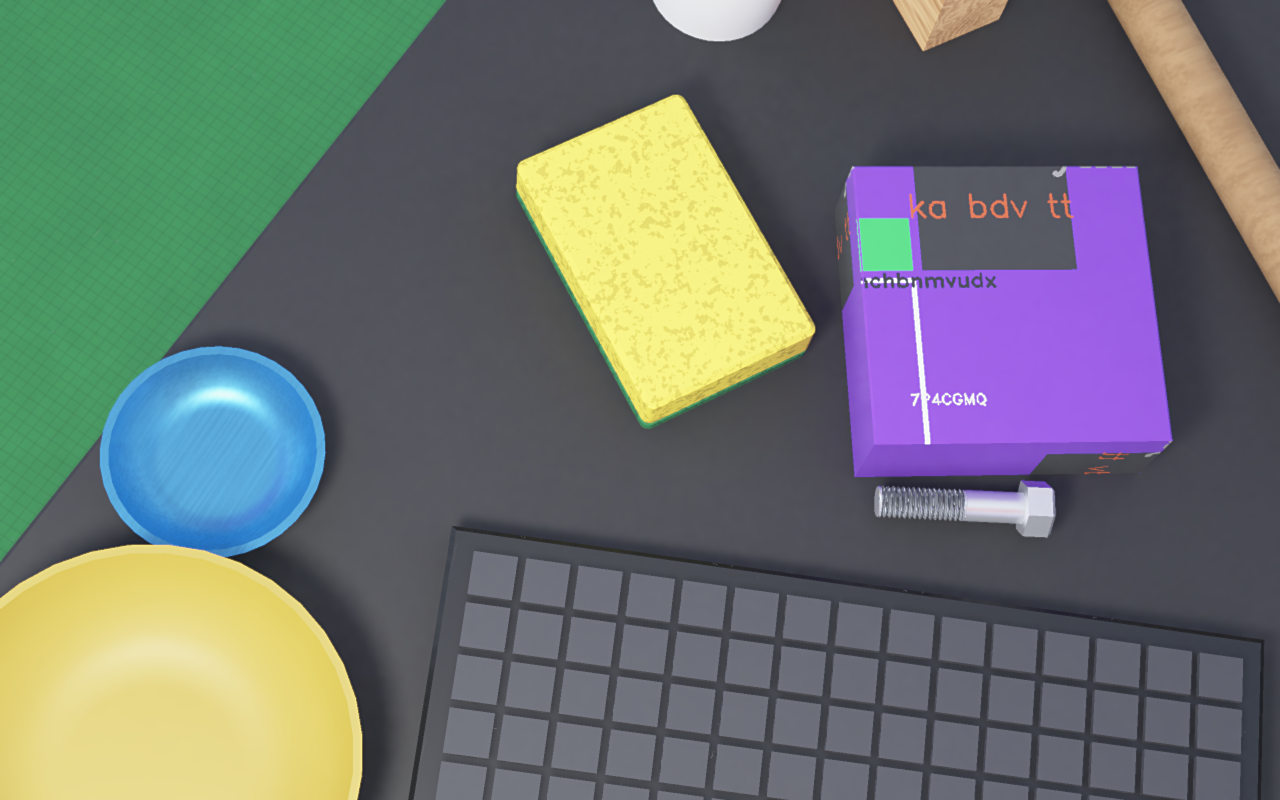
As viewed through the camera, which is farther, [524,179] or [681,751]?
[524,179]

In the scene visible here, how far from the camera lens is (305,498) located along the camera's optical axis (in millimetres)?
744

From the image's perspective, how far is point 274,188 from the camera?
1650 mm

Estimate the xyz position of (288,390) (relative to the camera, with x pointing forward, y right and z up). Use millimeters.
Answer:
(759, -129, 3)

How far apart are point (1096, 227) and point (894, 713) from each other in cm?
19.8

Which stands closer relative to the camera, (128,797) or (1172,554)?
(128,797)

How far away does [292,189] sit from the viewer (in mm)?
1651

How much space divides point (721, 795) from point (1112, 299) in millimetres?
233

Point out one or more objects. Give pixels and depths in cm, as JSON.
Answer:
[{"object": "sponge", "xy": [663, 260], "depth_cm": 77.6}, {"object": "box", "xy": [999, 321], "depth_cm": 76.2}]

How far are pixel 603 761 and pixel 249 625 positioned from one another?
0.13 meters

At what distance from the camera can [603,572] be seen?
2.442 ft

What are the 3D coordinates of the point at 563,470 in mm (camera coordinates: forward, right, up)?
(773, -29, -26)

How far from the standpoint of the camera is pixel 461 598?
740 mm

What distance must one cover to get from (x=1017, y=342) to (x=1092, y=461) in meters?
0.06

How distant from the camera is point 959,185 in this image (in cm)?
77.9

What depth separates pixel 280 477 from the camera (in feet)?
2.49

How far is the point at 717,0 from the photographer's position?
800mm
